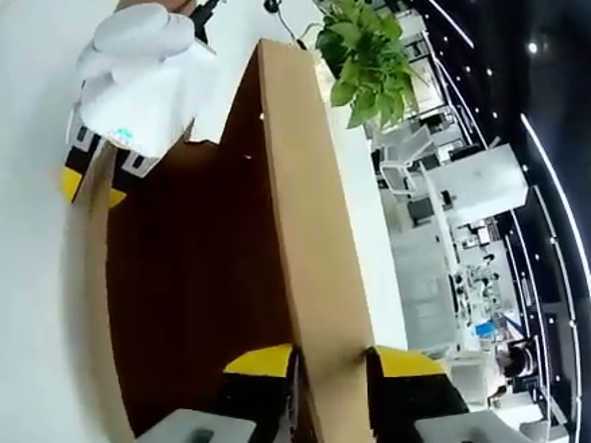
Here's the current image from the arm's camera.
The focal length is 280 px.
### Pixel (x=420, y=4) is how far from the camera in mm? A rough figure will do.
4353 mm

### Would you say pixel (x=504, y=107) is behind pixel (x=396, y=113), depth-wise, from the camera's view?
yep

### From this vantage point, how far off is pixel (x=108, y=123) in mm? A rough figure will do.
117 mm

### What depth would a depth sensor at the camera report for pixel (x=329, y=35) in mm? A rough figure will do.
532 mm

